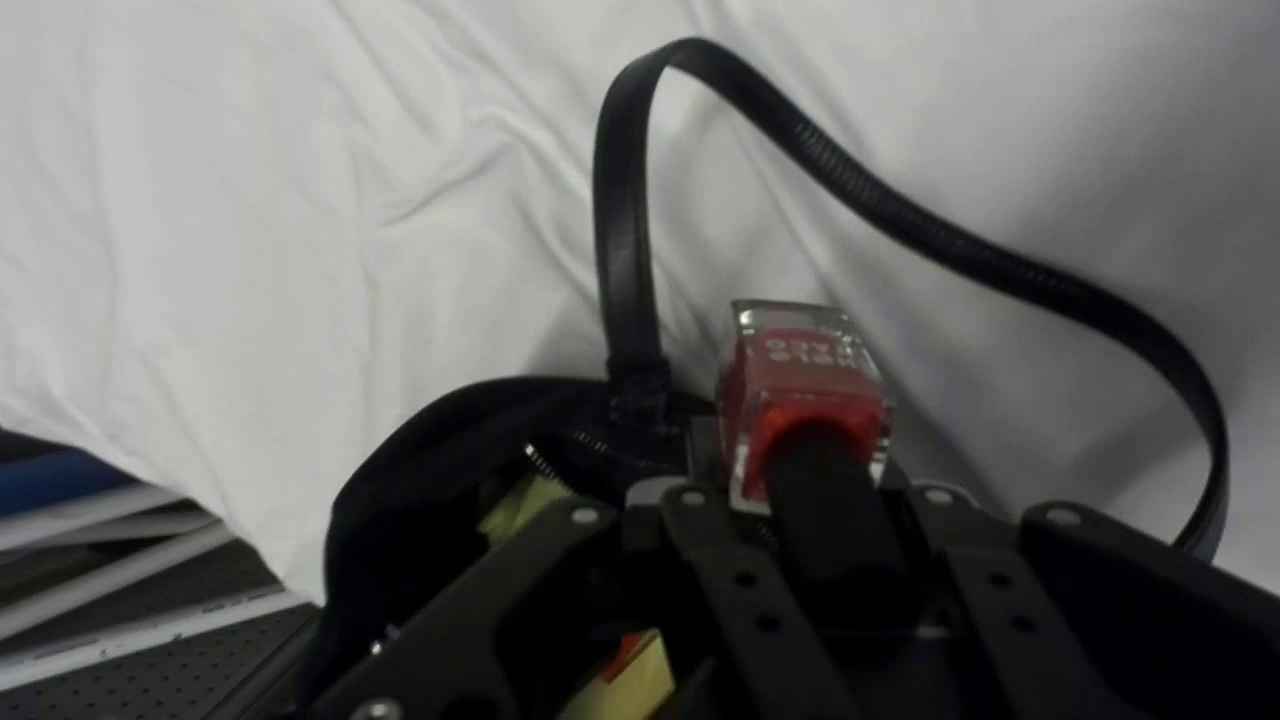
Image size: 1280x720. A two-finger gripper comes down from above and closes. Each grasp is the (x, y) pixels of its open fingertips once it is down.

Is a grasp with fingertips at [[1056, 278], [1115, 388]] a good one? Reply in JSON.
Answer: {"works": false, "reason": "finger_hits_object"}

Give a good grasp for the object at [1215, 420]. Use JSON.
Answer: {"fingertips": [[1128, 476], [1256, 417]]}

